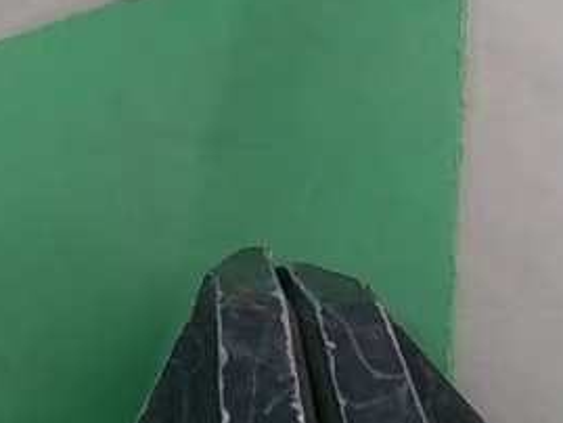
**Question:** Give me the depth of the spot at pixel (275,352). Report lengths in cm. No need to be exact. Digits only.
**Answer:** 7

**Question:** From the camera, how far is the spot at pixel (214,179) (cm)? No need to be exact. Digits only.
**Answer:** 12

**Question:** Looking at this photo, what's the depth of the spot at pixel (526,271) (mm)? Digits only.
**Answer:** 108

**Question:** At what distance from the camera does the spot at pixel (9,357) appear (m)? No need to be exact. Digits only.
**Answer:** 0.10

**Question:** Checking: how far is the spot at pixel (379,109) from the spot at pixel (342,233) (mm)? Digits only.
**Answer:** 22

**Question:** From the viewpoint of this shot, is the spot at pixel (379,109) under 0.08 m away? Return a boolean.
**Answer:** False

